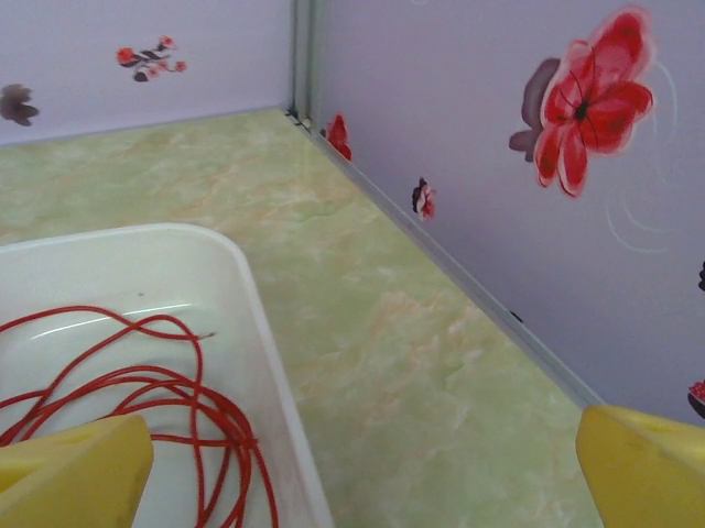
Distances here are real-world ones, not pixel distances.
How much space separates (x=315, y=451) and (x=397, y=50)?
0.37m

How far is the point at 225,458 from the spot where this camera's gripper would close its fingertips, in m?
0.16

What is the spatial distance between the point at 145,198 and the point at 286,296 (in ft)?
0.56

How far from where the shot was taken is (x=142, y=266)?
0.26 meters

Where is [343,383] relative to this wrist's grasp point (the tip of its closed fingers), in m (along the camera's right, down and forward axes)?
(-0.009, 0.037, 0.174)

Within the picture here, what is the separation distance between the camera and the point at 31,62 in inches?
16.27

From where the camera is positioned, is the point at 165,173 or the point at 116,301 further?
the point at 165,173

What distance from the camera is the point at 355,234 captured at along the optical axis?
0.37 meters

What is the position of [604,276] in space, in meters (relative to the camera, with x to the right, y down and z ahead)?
(0.180, 0.009, 0.307)

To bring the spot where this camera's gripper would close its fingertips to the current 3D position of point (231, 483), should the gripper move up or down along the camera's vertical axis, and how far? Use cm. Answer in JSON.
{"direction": "down", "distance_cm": 7.2}

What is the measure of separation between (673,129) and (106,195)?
1.392ft

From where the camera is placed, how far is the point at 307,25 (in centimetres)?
51.0

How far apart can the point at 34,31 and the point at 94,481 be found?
488mm

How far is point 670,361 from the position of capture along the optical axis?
0.932ft

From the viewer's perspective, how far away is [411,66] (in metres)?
0.41

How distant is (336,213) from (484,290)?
15.9 centimetres

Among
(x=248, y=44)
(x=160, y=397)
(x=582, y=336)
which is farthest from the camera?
(x=248, y=44)

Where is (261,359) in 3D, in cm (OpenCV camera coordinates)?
(-4.6, 4.6, 20.9)

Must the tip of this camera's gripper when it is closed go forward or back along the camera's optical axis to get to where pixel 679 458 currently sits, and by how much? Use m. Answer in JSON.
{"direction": "back", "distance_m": 0.026}

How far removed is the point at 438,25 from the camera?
36.9 centimetres

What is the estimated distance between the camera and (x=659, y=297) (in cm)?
27.9

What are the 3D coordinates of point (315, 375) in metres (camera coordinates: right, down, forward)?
(-0.025, 0.069, 0.268)

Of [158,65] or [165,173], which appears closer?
[165,173]

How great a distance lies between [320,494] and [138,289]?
0.578ft

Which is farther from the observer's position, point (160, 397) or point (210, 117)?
point (210, 117)

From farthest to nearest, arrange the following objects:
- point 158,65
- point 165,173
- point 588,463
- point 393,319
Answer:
point 158,65
point 165,173
point 393,319
point 588,463

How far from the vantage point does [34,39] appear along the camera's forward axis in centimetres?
40.5
